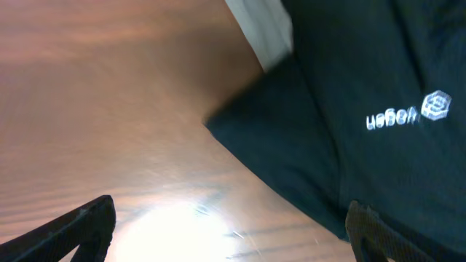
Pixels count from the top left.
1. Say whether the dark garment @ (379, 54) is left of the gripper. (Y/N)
N
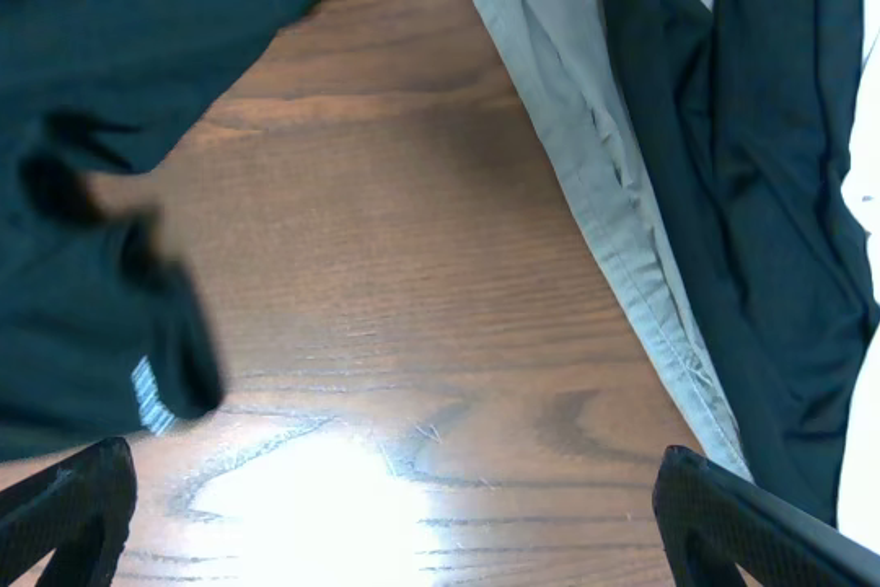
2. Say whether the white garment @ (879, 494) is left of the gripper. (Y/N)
N
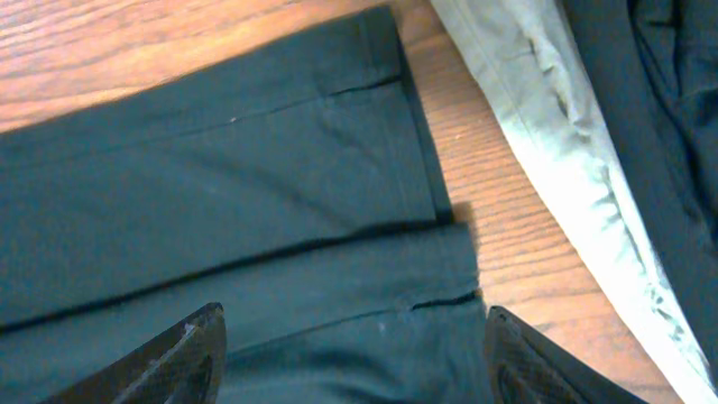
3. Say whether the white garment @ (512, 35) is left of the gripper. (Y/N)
N
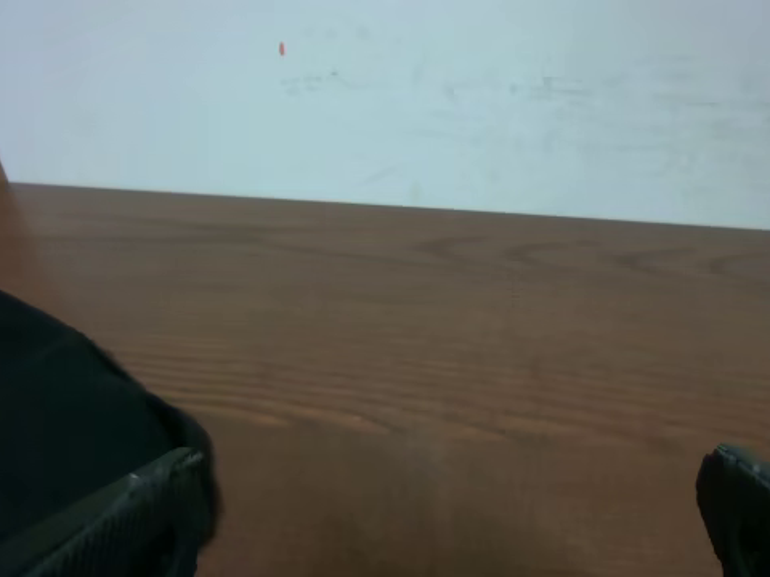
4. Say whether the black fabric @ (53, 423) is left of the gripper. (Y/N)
Y
